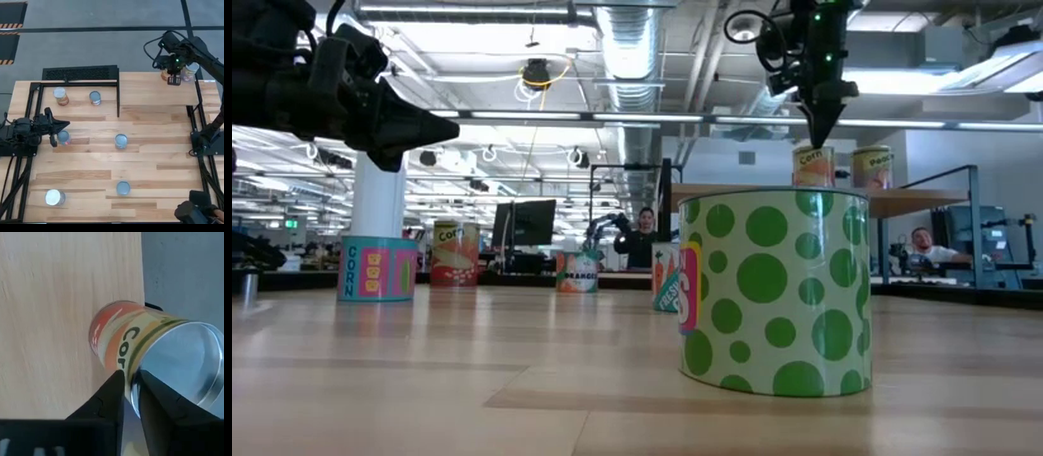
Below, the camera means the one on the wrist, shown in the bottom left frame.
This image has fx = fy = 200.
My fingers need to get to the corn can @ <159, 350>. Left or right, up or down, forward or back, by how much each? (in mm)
right by 18 millimeters / up by 11 millimeters / forward by 16 millimeters
